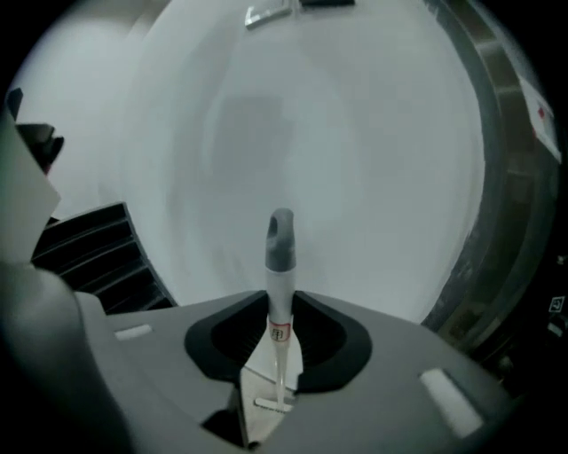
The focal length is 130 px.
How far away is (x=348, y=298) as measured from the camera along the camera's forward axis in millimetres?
151

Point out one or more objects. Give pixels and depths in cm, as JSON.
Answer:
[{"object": "broom handle", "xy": [280, 297], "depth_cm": 9.5}]

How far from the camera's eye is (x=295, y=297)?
94mm

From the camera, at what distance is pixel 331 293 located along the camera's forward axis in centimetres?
15.8
